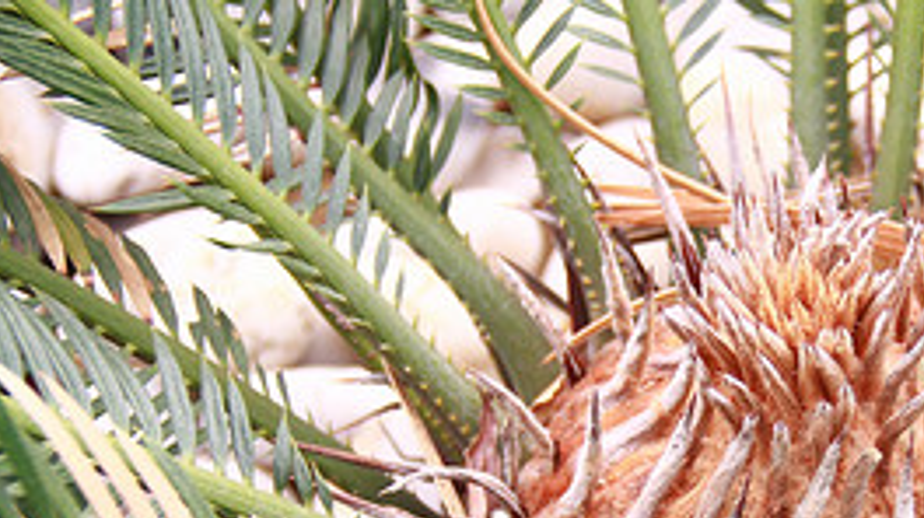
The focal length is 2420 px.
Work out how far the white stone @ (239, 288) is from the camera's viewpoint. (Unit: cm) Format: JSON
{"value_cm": 119.2}
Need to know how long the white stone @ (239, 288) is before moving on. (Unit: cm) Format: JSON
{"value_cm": 11.8}
